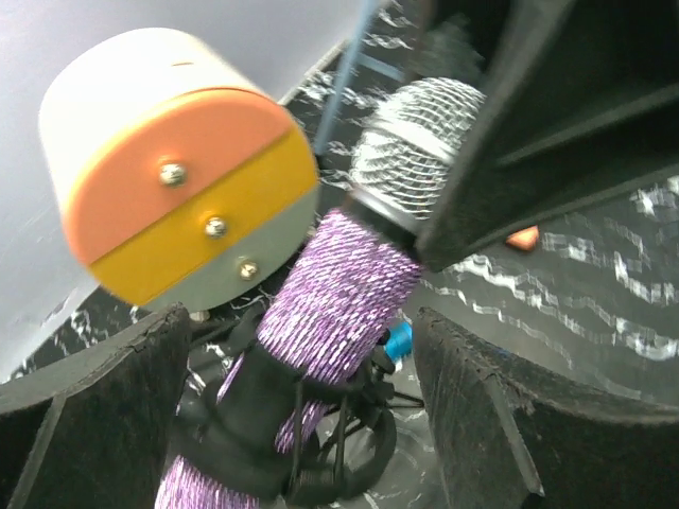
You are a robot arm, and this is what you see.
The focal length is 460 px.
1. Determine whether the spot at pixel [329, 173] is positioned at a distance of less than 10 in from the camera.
Nope.
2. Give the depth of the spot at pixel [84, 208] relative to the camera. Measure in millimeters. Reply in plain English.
In this image, the depth of the spot at pixel [84, 208] is roughly 338 mm.
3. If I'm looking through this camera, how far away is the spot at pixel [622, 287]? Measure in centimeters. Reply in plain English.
The estimated depth of the spot at pixel [622, 287] from the camera is 43.3 cm.
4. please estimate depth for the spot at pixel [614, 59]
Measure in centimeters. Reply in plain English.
The distance from the camera to the spot at pixel [614, 59] is 12.7 cm.
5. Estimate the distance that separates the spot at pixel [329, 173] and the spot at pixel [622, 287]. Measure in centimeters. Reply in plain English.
The spot at pixel [329, 173] and the spot at pixel [622, 287] are 34.8 cm apart.
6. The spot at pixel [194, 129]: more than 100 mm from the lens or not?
Yep.
